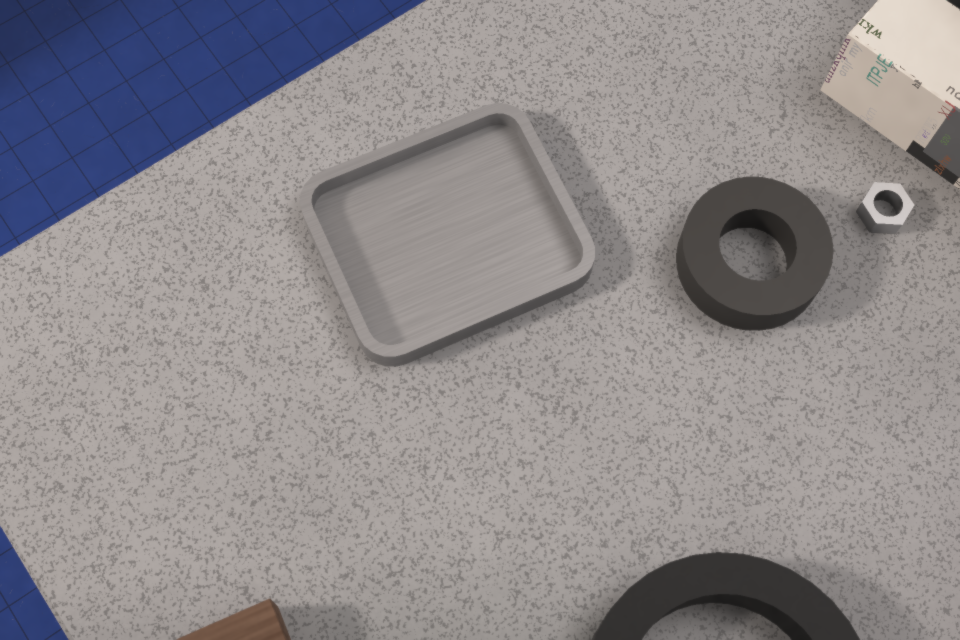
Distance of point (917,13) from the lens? Around 0.555 meters
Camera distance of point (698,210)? Around 0.554 meters
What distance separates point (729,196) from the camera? Around 0.557 meters
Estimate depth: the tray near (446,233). Around 0.567 meters
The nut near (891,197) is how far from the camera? Around 0.573 meters
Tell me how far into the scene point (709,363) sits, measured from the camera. Around 0.552 meters
